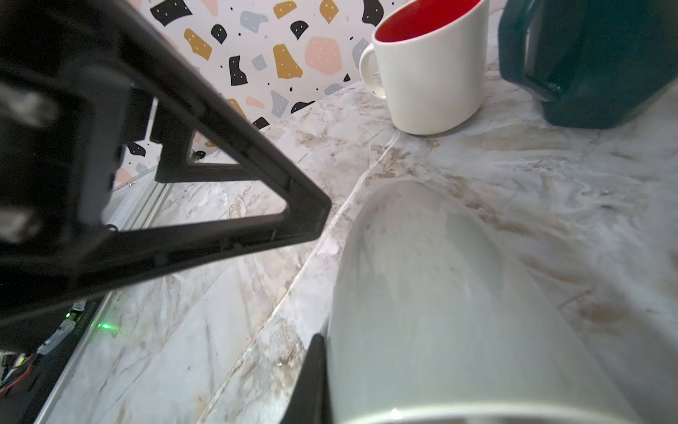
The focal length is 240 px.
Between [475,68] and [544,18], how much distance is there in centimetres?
5.0

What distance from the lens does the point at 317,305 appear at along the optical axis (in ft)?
0.55

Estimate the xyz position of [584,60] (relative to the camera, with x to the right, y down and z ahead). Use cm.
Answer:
(13.7, -7.6, 12.9)

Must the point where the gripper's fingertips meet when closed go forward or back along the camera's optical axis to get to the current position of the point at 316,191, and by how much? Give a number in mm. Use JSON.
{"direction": "back", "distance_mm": 25}

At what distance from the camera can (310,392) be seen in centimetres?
6.5

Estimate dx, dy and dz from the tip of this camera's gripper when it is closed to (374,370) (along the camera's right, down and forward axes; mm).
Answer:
(8, -18, -43)

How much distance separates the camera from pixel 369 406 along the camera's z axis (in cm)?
6.0

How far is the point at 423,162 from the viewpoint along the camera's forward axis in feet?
0.67

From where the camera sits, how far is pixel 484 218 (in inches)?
6.10

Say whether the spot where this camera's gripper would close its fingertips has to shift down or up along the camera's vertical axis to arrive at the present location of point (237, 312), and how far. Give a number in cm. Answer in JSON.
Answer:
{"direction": "down", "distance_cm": 2.7}

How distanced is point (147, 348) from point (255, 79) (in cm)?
37.6

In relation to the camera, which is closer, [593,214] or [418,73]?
[593,214]

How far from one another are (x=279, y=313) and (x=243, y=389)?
0.156ft

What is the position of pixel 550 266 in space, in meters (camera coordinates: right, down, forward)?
(0.116, 0.028, 0.126)

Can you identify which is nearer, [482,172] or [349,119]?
[482,172]

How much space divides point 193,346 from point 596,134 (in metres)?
0.33

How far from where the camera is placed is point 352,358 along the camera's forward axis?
0.06 meters

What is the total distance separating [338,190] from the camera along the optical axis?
0.23 metres

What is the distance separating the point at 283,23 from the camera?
0.35 m

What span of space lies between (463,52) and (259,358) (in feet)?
0.77

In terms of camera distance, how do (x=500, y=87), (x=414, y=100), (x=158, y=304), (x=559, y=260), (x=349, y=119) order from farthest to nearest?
(x=349, y=119) → (x=158, y=304) → (x=500, y=87) → (x=414, y=100) → (x=559, y=260)

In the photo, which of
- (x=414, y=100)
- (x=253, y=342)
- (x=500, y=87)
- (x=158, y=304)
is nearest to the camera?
(x=253, y=342)

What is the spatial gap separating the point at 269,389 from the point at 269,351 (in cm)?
2.1

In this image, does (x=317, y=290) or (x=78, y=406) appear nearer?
(x=317, y=290)

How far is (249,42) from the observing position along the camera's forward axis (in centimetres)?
36.8

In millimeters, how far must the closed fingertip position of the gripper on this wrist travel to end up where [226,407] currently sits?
113

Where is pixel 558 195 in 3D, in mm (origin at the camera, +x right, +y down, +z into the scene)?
(138, -9, 145)
